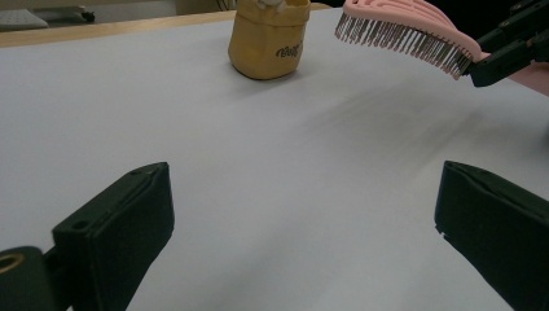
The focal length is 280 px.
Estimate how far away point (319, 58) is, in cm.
38.3
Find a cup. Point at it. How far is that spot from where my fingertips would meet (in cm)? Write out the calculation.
Where the fingertips would meet: at (298, 174), depth ≈ 11.4 cm
Cup: at (269, 39), depth ≈ 28.1 cm
Ahead = object depth - fingertip depth = 28.1 - 11.4 = 16.7 cm
Right of the fingertips ≈ -1.4 cm
Down from the fingertips ≈ -12.4 cm
Distance = sqrt(ahead^2 + right^2 + down^2) = sqrt(16.7^2 + (-1.4)^2 + (-12.4)^2) = 20.8 cm
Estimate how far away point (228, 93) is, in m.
0.283
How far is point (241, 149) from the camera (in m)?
0.226
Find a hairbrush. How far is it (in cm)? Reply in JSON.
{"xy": [408, 35], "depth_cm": 22.8}
